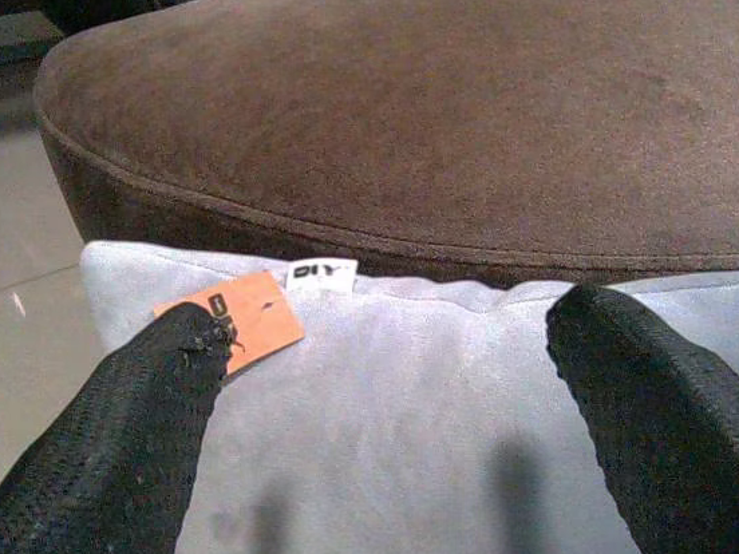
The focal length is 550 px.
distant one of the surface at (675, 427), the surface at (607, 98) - the surface at (607, 98)
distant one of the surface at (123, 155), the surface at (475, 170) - the surface at (123, 155)
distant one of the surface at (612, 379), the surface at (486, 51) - the surface at (486, 51)
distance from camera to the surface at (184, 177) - 11.1 inches
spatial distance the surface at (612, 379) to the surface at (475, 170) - 6.9 inches
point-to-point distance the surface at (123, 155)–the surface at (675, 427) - 12.0 inches
